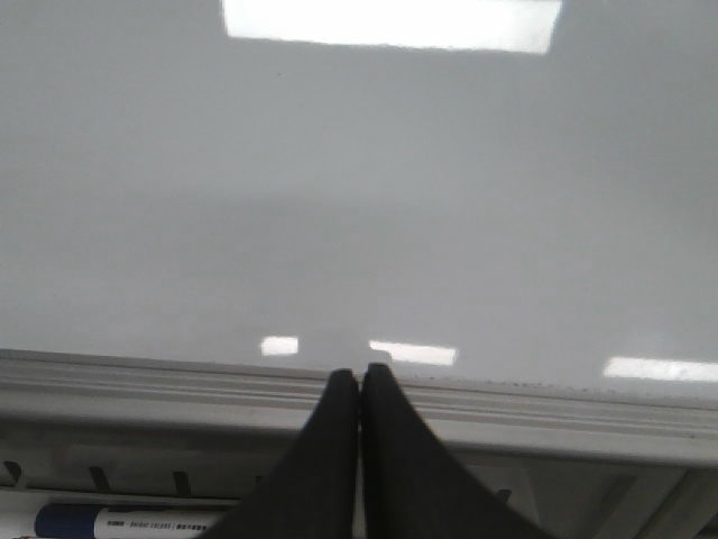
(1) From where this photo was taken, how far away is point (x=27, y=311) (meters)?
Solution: Depth: 0.171 m.
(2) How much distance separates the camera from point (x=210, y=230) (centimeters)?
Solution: I'd say 18.6 cm.
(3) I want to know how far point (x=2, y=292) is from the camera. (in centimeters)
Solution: Looks like 17.2 cm.
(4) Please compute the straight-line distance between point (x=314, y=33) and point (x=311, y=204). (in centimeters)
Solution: Somewhere around 5.8 cm.
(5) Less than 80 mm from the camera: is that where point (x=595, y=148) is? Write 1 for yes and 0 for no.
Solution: 0
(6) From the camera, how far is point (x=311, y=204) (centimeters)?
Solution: It's 19.1 cm away.
